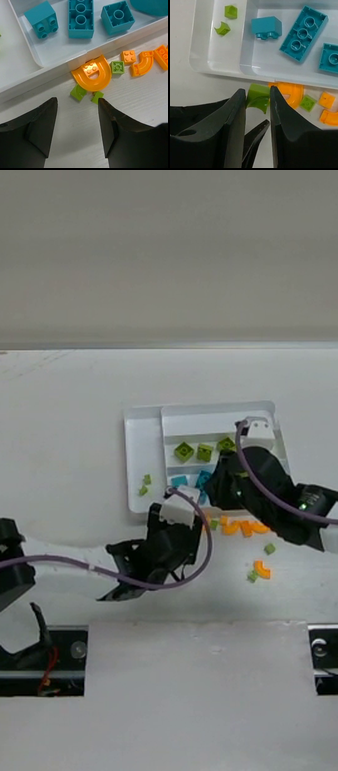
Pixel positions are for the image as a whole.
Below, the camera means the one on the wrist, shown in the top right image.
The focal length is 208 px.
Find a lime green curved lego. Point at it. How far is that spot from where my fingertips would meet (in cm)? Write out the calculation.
Where the fingertips would meet: pixel (258, 91), depth ~ 14.9 cm
Lime green curved lego: pixel (258, 94), depth ~ 14.9 cm
Forward = object depth - fingertip depth = 14.9 - 14.9 = 0.0 cm
Right of the fingertips ~ 0.0 cm
Down from the fingertips ~ 0.2 cm
Straight-line distance = sqrt(forward**2 + right**2 + down**2) = sqrt(0.0**2 + 0.0**2 + 0.2**2) = 0.2 cm
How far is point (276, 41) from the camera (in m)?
0.287
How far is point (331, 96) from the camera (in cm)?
25.2
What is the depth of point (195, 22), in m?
0.298
